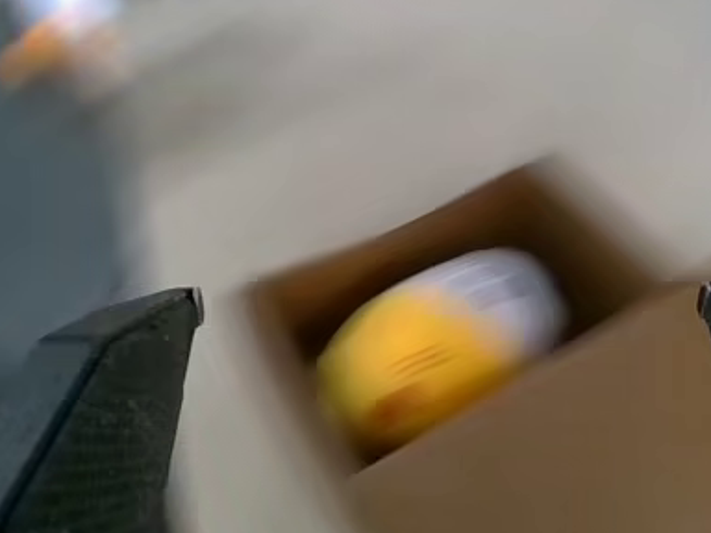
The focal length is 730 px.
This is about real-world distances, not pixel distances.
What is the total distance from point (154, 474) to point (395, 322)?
0.556ft

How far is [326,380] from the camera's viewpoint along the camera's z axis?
26.6 centimetres

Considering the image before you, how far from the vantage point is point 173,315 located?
0.099m

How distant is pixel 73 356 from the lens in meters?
0.075

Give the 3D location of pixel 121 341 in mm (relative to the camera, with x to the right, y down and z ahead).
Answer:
(-24, 8, 80)

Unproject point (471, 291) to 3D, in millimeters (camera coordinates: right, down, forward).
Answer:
(41, 8, 259)

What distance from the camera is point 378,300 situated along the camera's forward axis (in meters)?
0.268

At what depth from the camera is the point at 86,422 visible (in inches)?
2.77

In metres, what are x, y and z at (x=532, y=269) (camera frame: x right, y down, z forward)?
(0.067, 0.001, 0.272)

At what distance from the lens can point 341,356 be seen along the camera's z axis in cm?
26.0

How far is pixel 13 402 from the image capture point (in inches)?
2.72

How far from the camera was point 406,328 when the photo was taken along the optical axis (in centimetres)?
25.1

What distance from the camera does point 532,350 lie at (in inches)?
9.68
